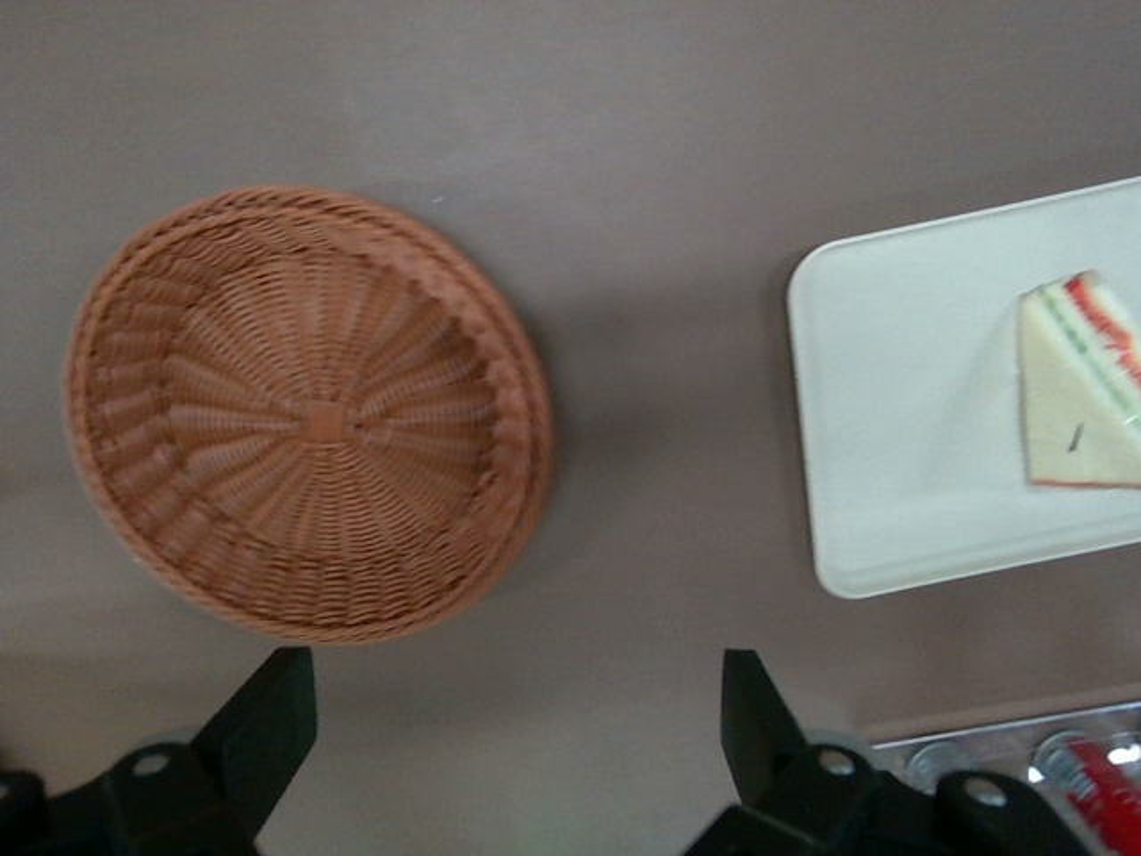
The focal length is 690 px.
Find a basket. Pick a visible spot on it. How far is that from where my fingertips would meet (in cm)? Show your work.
Where the fingertips would meet: pixel (524, 658), depth ≈ 16.3 cm
Basket: pixel (311, 409), depth ≈ 45.5 cm
Ahead = object depth − fingertip depth = 45.5 − 16.3 = 29.2 cm
Right of the fingertips ≈ -16.2 cm
Down from the fingertips ≈ -7.1 cm
Straight-line distance = √(ahead² + right² + down²) = √(29.2² + (-16.2)² + (-7.1)²) = 34.1 cm
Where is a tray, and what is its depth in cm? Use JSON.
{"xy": [901, 312], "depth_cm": 46.2}
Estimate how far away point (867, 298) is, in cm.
45.8
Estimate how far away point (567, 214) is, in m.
0.44
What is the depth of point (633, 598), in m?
0.53
